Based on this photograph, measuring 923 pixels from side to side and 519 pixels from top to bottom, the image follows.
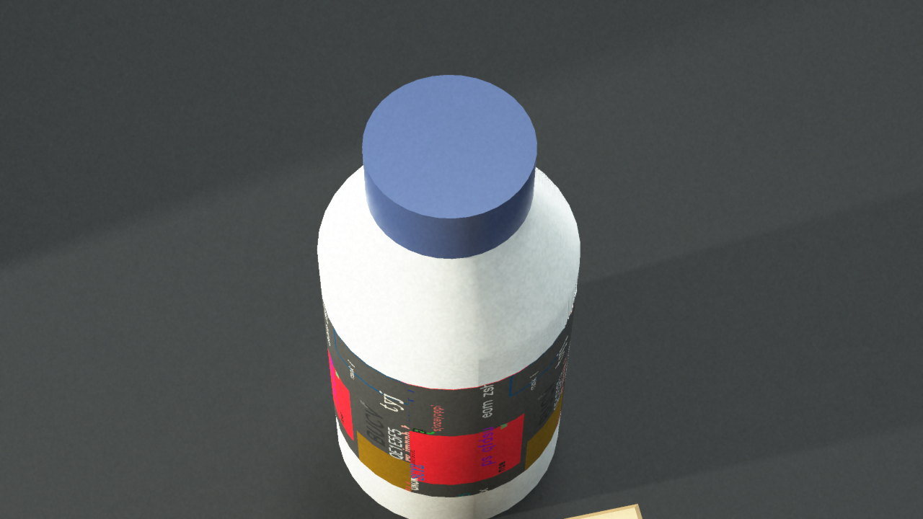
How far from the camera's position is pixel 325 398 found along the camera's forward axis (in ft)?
1.320

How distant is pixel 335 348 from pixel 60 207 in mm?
113

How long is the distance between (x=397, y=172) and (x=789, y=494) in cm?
13.7

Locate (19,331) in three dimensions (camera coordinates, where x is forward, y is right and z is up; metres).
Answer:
(0.410, -0.101, -0.016)

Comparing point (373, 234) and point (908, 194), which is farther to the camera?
point (908, 194)

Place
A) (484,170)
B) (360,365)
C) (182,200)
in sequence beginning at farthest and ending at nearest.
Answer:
1. (182,200)
2. (360,365)
3. (484,170)

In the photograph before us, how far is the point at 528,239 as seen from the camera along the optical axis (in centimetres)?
31.8

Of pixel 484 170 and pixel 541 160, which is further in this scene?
pixel 541 160

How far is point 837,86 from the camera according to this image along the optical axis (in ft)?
1.473

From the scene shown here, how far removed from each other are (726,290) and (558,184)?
4.8 centimetres

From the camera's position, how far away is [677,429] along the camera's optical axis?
1.309ft

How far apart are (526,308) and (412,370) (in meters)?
0.024

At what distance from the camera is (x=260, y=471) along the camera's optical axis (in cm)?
39.3

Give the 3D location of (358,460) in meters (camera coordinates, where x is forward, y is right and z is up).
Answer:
(0.380, -0.022, -0.043)

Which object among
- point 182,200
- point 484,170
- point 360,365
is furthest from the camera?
point 182,200

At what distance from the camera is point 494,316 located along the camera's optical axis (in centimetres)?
32.0

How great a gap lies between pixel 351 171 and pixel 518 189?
13.7cm

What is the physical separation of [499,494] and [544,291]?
0.232ft

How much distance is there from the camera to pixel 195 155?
1.431 feet

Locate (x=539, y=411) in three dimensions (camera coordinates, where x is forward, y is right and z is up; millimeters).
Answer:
(358, 16, -30)

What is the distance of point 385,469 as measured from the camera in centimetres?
37.1

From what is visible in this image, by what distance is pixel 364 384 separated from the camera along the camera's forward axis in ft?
1.125
